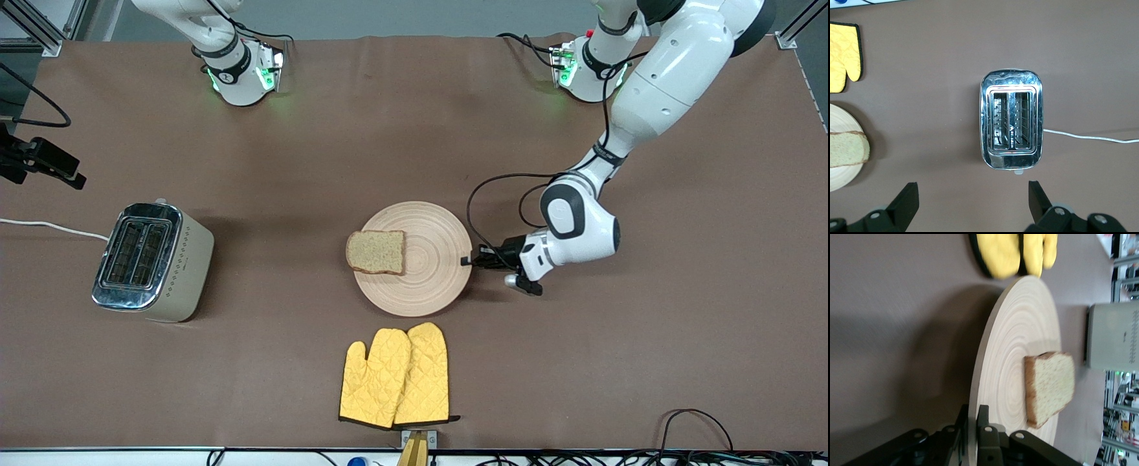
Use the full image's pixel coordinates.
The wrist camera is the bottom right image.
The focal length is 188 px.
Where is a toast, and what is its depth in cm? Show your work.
Position in the image: (1049, 386)
Edges: (1049, 352), (1050, 417)
Size in pixels = sqrt((1050 - 1049)**2 + (417 - 352)**2) = 65 px
Real size ~ 10.5 cm
Depth = focal length * real size / size in pixels = 188 * 10.5 / 65 = 30.4 cm
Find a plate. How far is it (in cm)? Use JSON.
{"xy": [1018, 345], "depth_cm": 24.1}
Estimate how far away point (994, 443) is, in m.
0.100
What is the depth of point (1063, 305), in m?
0.476
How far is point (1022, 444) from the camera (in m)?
0.102
